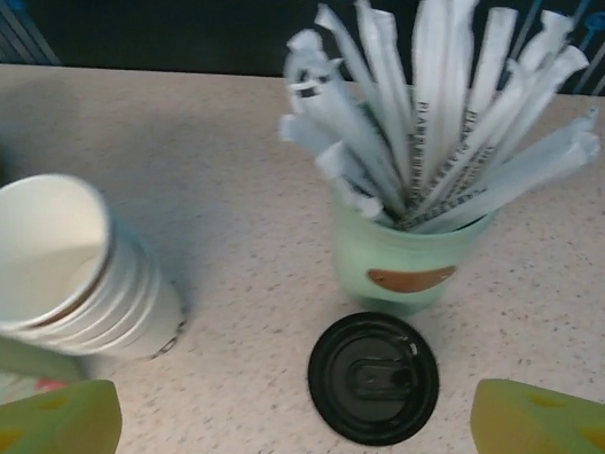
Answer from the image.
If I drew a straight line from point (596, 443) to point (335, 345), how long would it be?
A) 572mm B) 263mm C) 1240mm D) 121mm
B)
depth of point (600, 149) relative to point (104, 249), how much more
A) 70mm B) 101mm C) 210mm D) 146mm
C)
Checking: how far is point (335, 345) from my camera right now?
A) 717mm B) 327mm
B)
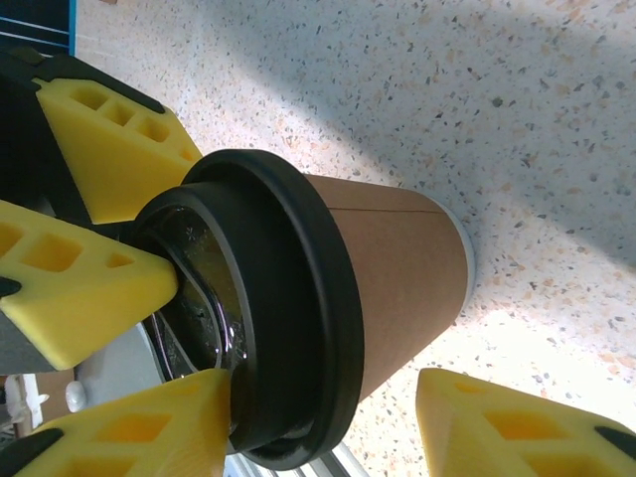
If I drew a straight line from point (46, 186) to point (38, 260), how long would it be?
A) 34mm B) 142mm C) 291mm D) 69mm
D)
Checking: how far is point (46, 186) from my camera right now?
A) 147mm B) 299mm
A)
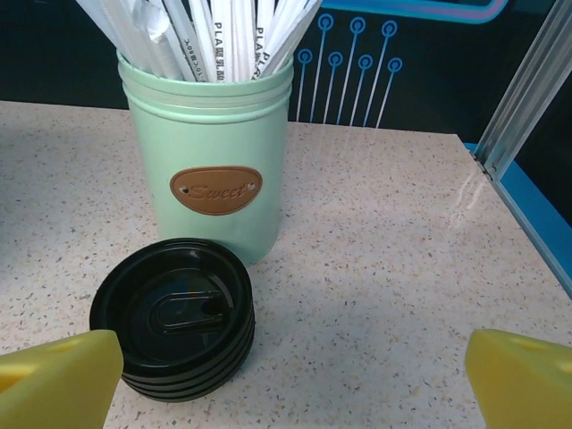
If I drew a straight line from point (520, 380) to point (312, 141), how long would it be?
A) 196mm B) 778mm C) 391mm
C)
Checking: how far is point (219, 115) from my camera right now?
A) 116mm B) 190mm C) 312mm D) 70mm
B)
